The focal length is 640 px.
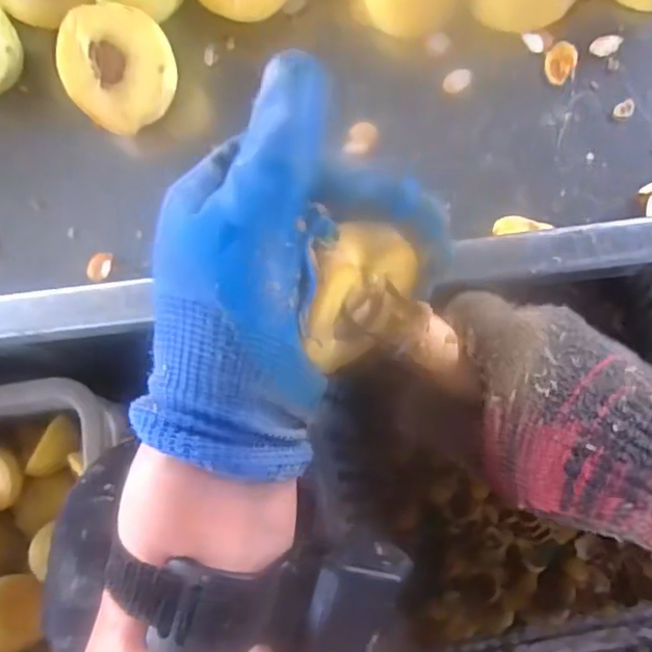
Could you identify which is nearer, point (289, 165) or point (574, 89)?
point (289, 165)

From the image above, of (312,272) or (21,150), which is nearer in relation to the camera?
(312,272)

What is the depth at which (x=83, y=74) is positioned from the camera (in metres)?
0.40

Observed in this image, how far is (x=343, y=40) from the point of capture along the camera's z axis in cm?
40.4

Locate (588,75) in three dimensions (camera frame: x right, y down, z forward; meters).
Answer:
(0.146, -0.137, 0.357)

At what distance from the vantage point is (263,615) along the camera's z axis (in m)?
0.23

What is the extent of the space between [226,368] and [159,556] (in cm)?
7.0

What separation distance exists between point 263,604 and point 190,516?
0.147 ft

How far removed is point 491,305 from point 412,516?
451mm

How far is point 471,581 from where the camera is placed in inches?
24.60

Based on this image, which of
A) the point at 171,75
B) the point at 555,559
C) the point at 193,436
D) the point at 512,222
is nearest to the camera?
the point at 193,436

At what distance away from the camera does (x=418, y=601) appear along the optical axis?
0.62 metres

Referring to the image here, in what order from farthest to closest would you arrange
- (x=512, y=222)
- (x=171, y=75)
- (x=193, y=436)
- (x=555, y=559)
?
(x=555, y=559) > (x=171, y=75) > (x=512, y=222) > (x=193, y=436)

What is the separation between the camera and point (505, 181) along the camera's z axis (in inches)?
13.90

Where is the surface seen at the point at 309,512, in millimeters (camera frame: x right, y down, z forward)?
(-12, 135, 449)

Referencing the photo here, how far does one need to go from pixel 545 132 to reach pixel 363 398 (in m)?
0.38

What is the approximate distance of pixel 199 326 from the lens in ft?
0.69

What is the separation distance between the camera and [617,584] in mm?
619

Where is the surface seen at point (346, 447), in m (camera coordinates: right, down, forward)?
(0.023, 0.132, 0.672)

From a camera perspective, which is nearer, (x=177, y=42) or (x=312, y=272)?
(x=312, y=272)

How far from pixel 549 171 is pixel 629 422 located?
184mm

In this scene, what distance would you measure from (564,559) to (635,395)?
48.2 centimetres

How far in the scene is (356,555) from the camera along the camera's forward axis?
22.4cm
